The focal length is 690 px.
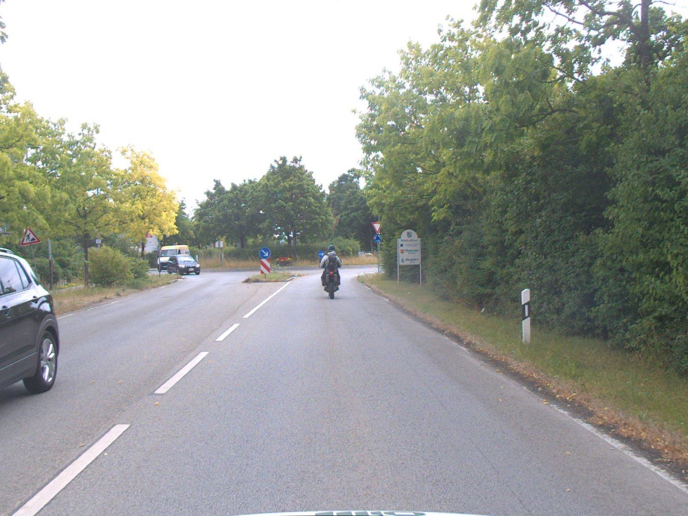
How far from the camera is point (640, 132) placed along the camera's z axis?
9.22 metres

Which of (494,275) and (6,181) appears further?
(6,181)

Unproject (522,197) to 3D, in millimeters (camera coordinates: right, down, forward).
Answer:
(3623, -1174, 14128)

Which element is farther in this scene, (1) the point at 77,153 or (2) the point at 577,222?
(1) the point at 77,153

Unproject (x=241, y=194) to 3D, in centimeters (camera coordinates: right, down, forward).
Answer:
(-1026, -604, 6932)

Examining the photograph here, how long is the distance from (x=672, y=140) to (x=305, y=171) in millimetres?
56480

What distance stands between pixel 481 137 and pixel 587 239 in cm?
254

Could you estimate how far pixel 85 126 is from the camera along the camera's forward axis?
21.0m

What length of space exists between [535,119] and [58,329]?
31.2 ft

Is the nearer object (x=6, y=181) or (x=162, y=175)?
(x=6, y=181)

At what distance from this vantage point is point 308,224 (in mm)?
61016

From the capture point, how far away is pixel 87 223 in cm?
2989

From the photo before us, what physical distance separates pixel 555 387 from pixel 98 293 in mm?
23218

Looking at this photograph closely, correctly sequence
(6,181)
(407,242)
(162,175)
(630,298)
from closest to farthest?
1. (630,298)
2. (6,181)
3. (407,242)
4. (162,175)

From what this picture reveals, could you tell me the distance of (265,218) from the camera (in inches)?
2698

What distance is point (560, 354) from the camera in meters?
10.1

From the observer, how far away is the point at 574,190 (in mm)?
11911

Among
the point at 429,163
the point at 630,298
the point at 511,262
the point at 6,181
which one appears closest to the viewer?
the point at 630,298

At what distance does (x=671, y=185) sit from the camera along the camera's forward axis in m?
8.81

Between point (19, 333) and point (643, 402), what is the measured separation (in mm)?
6262

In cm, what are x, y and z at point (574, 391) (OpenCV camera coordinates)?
(251, 139, 760)

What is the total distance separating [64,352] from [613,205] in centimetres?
853

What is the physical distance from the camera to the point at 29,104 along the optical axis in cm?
2122
